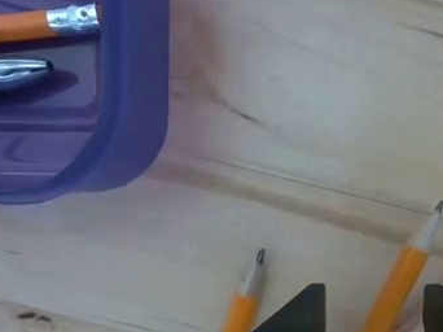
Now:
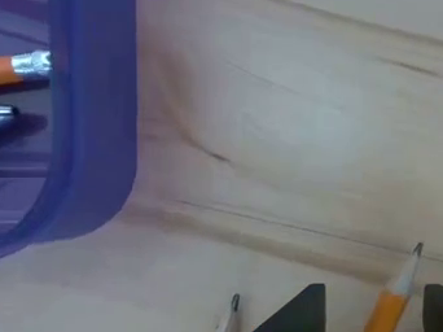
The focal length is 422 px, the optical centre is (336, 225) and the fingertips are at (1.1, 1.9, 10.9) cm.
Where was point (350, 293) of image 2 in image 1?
[371, 250]
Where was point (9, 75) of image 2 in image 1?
[45, 30]
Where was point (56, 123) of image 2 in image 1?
[104, 80]
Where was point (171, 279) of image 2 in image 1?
[197, 234]
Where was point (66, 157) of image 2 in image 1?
[112, 114]
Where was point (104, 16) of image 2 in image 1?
out of view
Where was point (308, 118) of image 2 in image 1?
[334, 81]
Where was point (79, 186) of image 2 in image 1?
[119, 137]
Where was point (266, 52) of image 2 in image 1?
[294, 15]
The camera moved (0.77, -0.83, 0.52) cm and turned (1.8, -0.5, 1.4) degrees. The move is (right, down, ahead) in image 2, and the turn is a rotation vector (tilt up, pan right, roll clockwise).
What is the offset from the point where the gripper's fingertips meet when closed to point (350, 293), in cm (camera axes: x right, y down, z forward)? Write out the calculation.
In image 1: (371, 250)
Lens distortion: small
Corrected for the turn = (371, 250) rotated by (-1.8, 0.5, -1.4) degrees = (376, 262)
Shift in y = 262 − 293 = -31 px
Pixels from centre = 262 − 225 = 37 px
Depth = (focal length × move down − pixels from centre × move ahead) ÷ shift = (422 × (-0.83) − 37 × 0.52) ÷ (-31) = (-350.26 − 19.24) ÷ (-31) = -369.5 ÷ (-31) = 11.9 cm
Right of the camera = (x − centre x) × depth ÷ focal length = (350 − 336) × 11.9 ÷ 422 = 0.4 cm
Down from the camera = (y − centre y) × depth ÷ focal length = (293 − 225) × 11.9 ÷ 422 = 1.9 cm
From the fingertips = (right, down, depth) − fingertips = (0.4, 1.9, 11.9) − (1.1, 1.9, 10.9) = (-0.7, 0.0, 1.0) cm
Between the fingers? maybe
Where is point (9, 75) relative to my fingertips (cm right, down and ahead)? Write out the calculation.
In image 1: (45, 30)
Lens distortion: small
Corrected for the turn = (45, 30) rotated by (-1.8, 0.5, -1.4) degrees = (50, 54)
Shift in x = 50 − 9 = 41 px
Pixels from centre = 50 − 336 = -286 px
Depth = (focal length × move right − pixels from centre × move ahead) ÷ shift = (422 × 0.77 − (-286) × 0.52) ÷ 41 = (324.94 − (-148.72)) ÷ 41 = 473.66 ÷ 41 = 11.6 cm
Right of the camera = (x − centre x) × depth ÷ focal length = (9 − 336) × 11.6 ÷ 422 = -9.0 cm
Down from the camera = (y − centre y) × depth ÷ focal length = (75 − 225) × 11.6 ÷ 422 = -4.1 cm
From the fingertips = (right, down, depth) − fingertips = (-9.0, -4.1, 11.6) − (1.1, 1.9, 10.9) = (-10.1, -6.0, 0.7) cm
Between the fingers? no
